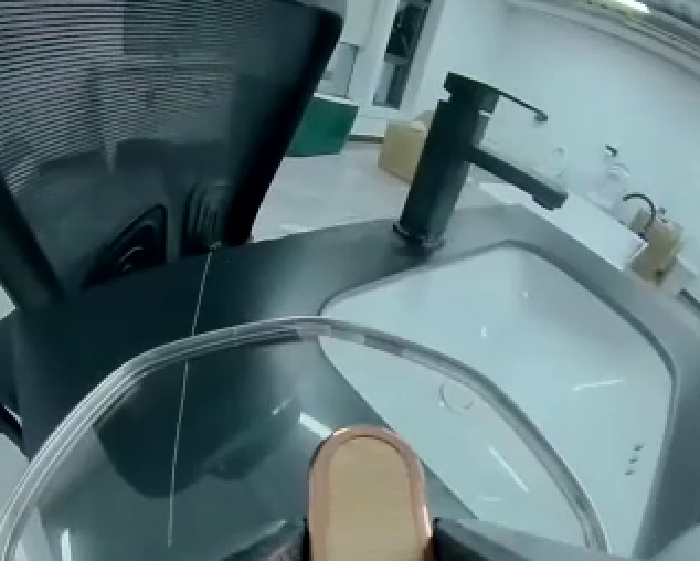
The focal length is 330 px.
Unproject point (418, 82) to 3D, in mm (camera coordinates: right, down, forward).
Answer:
(828, -2560, 4098)

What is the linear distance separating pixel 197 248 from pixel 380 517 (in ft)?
1.728

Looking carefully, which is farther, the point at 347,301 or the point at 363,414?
the point at 347,301

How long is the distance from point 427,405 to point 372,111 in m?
4.440

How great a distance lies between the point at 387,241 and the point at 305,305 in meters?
0.159

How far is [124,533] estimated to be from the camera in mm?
110

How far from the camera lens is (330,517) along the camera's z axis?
78mm

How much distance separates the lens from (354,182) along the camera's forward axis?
286.4 cm

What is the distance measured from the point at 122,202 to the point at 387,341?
30.1 cm

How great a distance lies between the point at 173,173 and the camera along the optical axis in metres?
0.385

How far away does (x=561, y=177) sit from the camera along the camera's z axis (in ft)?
13.307

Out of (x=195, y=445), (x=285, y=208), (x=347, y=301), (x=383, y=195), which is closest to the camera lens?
(x=195, y=445)

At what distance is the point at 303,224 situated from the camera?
2074 mm

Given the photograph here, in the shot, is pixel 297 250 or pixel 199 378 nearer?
pixel 199 378

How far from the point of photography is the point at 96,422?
0.146 m

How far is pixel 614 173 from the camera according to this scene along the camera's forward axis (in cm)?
358.4

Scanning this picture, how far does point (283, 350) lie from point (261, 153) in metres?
0.422

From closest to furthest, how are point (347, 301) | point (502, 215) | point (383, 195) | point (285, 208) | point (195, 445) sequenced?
point (195, 445) → point (347, 301) → point (502, 215) → point (285, 208) → point (383, 195)

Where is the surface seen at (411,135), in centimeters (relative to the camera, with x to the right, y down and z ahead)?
(53.3, -131.0, 295.8)

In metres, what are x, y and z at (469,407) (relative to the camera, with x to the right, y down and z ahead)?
(0.083, 0.085, 0.208)

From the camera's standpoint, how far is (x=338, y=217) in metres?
2.241

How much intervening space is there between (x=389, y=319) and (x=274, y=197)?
216.2 cm

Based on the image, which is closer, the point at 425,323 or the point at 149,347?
the point at 149,347
